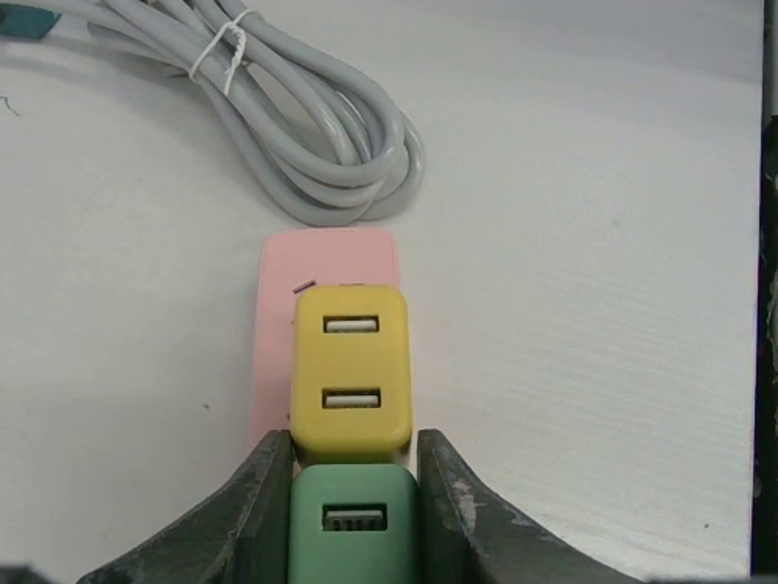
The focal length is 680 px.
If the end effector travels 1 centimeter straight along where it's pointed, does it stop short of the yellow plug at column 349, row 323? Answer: Yes.
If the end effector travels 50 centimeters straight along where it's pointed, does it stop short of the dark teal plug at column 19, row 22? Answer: No.
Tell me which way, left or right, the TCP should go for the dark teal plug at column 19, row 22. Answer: Confirmed: left.
